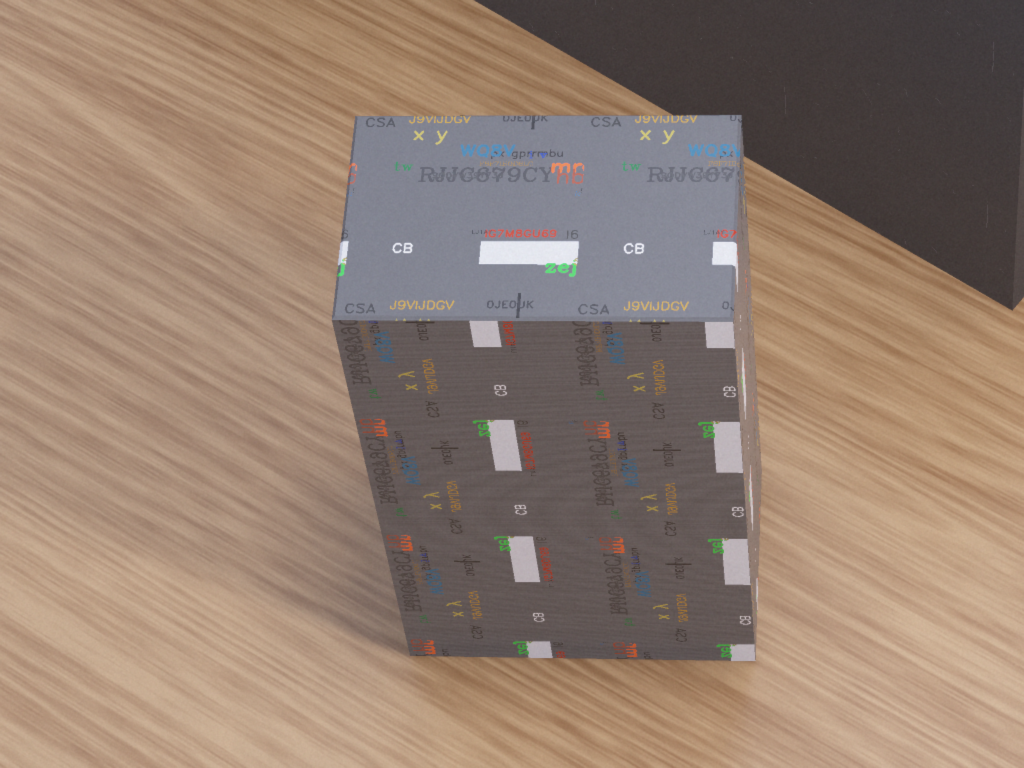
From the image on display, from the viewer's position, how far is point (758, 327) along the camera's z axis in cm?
102.4

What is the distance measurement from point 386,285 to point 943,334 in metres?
0.236

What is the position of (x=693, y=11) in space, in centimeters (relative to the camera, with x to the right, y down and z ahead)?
(5.3, -10.8, 101.8)

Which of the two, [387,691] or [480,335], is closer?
[480,335]

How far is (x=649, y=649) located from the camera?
0.960 meters

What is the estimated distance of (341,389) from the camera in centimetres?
102.5

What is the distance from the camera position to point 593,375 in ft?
2.782

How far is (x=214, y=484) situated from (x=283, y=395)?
35 mm

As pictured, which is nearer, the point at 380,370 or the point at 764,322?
the point at 380,370

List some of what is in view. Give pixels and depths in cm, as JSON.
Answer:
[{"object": "box", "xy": [557, 381], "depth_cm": 85.1}]

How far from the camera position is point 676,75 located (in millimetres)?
1051

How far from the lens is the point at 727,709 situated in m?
0.955

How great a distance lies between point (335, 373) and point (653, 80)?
13.5cm

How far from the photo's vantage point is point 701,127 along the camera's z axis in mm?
856

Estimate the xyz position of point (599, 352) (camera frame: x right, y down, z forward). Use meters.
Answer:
(0.021, -0.008, 0.839)

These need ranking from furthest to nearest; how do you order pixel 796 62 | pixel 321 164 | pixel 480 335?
pixel 321 164, pixel 796 62, pixel 480 335

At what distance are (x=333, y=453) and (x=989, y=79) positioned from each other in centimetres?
21.9

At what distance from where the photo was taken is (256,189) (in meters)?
1.068
